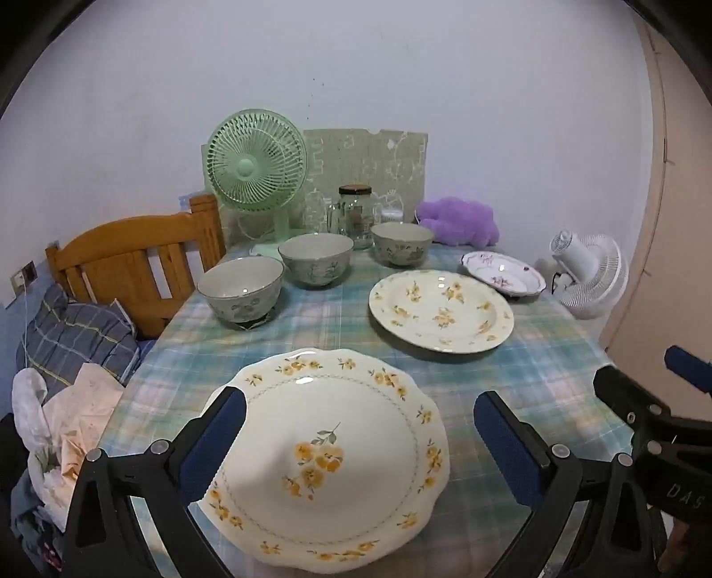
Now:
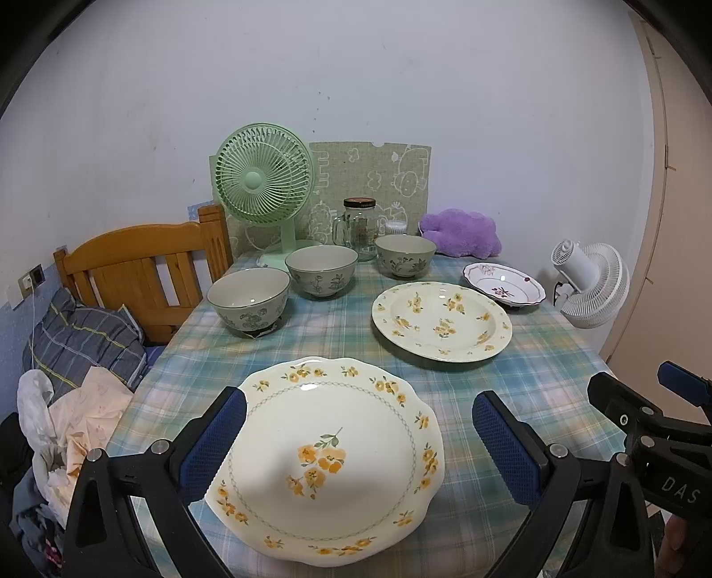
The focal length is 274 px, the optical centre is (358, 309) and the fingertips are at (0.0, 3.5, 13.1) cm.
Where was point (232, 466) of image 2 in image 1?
[225, 466]
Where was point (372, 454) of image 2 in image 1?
[372, 450]
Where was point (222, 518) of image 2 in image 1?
[215, 522]
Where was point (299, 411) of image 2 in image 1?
[294, 406]
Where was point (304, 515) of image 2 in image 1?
[301, 517]
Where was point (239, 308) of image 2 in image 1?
[230, 298]
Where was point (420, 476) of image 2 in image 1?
[424, 474]
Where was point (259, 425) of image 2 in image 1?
[252, 421]
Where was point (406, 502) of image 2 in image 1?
[410, 502]
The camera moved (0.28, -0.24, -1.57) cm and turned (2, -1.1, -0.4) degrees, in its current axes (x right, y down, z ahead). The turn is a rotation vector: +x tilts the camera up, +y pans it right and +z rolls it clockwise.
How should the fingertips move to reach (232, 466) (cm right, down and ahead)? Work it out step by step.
Match in image 1: (225, 466)
Lens distortion: too large to triangulate
Estimated depth ≈ 20.2 cm
Right of the camera ≈ -11.6 cm
Down from the camera ≈ 14.4 cm
Offset = (right, down, depth) - fingertips = (-11.6, 14.4, 20.2) - (0.0, 3.5, 13.1) = (-11.6, 10.9, 7.1) cm
Is that point where the fingertips would close? no
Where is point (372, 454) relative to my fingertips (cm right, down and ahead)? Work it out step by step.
Match in image 1: (372, 450)
Lens distortion: too large to triangulate
Estimated depth ≈ 22.8 cm
Right of the camera ≈ 1.3 cm
Down from the camera ≈ 13.3 cm
Offset = (right, down, depth) - fingertips = (1.3, 13.3, 22.8) - (0.0, 3.5, 13.1) = (1.3, 9.8, 9.7) cm
Is that point where the fingertips would close? no
